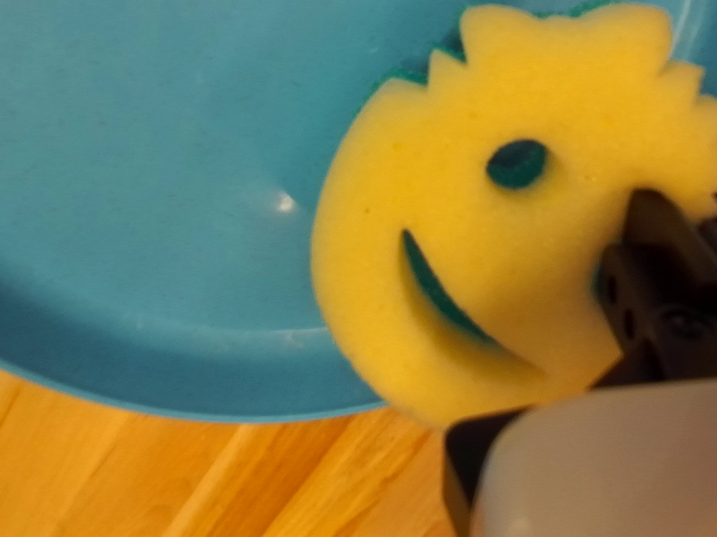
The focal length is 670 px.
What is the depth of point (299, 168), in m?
0.187
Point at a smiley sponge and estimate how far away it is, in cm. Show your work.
Position in the image: (422, 235)
Endpoints: (381, 395), (643, 5)
Apparent size = sqrt((643 - 381)**2 + (395 - 5)**2) = 470 px
True size ~ 10.3 cm
Depth = focal length * true size / apparent size = 670 * 10.3 / 470 = 14.7 cm
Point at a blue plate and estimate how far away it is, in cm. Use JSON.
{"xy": [88, 78], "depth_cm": 16.0}
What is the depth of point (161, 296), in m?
0.191
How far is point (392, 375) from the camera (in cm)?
16.0
